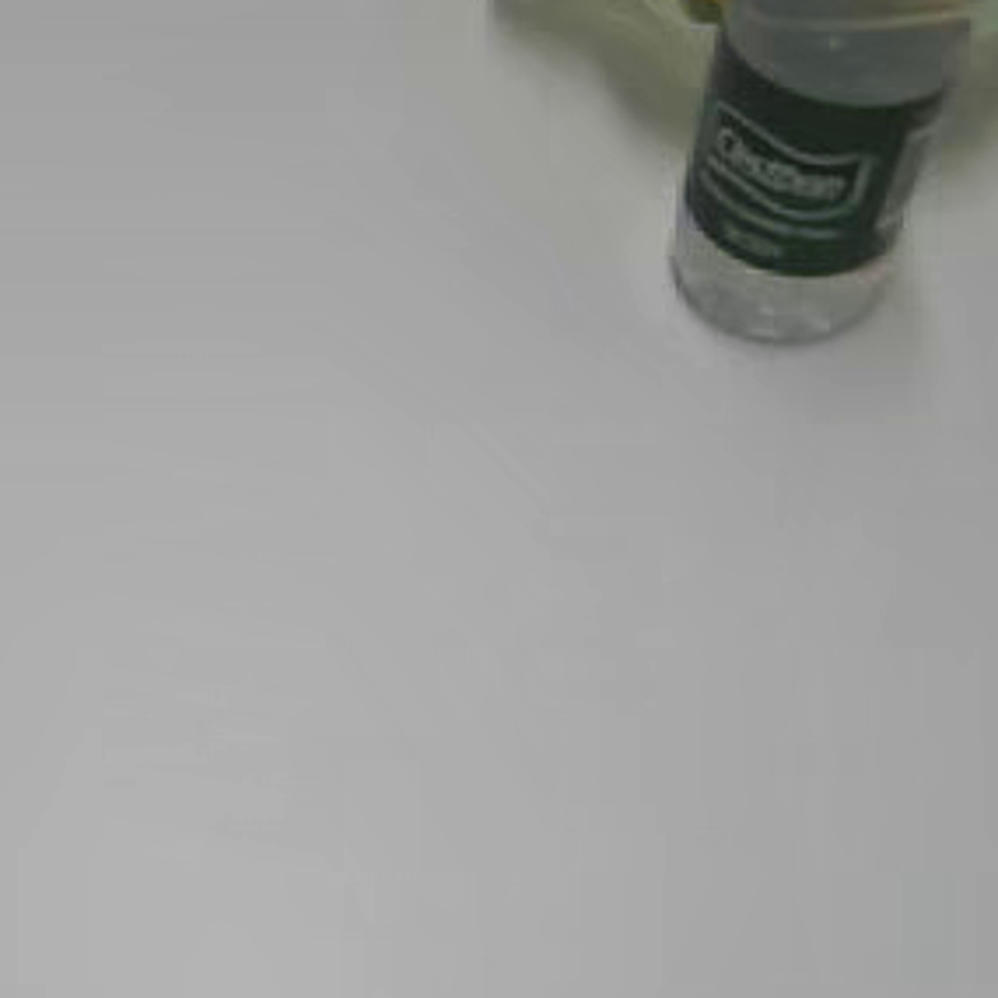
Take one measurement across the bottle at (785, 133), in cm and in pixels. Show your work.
Actual size ≈ 5.4 cm
Opposite edges: (701, 109), (917, 171)
Size in pixels = √((917 - 701)² + (171 - 109)²) = 225 px
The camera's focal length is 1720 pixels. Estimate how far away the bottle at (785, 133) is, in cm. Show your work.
Distance from the camera = focal length · actual size / size in pixels = 1720 · 5.4 / 225 = 41.3 cm
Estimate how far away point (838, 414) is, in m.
0.45
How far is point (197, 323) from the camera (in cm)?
46.5
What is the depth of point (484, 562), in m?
0.42
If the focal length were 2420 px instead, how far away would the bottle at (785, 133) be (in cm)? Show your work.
Distance from the camera = focal length · actual size / size in pixels = 2420 · 5.4 / 225 = 58.1 cm
